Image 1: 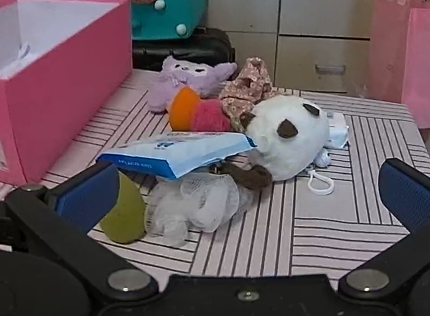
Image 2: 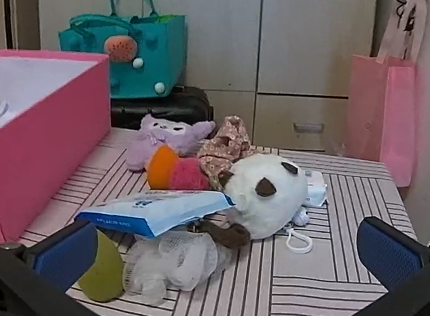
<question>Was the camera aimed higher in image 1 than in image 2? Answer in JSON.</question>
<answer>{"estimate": "no"}</answer>
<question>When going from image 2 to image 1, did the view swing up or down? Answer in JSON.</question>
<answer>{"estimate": "down"}</answer>
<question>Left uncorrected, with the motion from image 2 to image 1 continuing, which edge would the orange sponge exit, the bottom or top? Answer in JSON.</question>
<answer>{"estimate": "top"}</answer>
